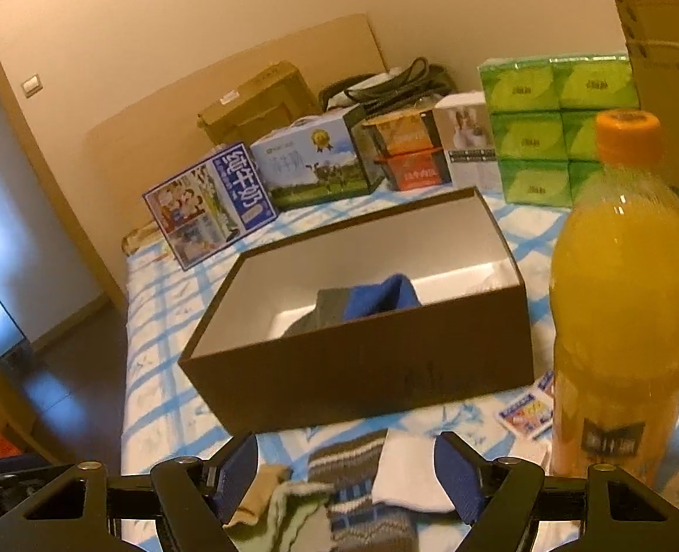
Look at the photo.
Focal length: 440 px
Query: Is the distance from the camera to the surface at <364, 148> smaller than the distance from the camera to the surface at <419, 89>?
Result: yes
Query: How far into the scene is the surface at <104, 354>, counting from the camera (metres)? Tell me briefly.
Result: 2.2 meters, roughly.
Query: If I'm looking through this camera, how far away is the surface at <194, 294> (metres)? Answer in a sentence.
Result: It's 0.9 meters away.
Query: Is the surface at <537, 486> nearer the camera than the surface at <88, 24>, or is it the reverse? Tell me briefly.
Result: The surface at <537, 486>.
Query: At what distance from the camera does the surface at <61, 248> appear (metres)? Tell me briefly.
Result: Close to 2.6 meters.
